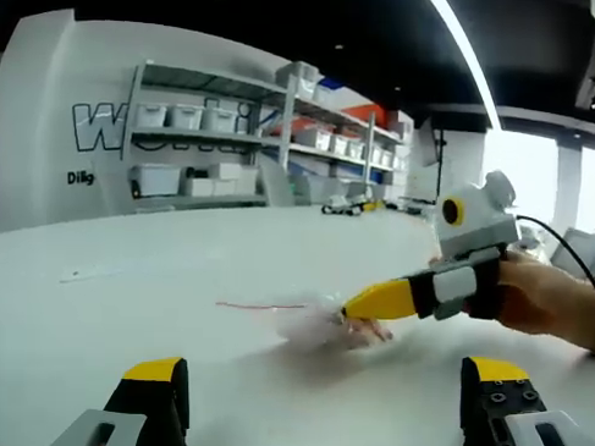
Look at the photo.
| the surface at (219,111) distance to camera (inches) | 87 |
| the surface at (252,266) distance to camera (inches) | 17 |
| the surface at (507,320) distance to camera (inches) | 7 |
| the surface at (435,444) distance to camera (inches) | 4 |
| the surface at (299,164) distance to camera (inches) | 146 |
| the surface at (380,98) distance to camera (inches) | 171 |
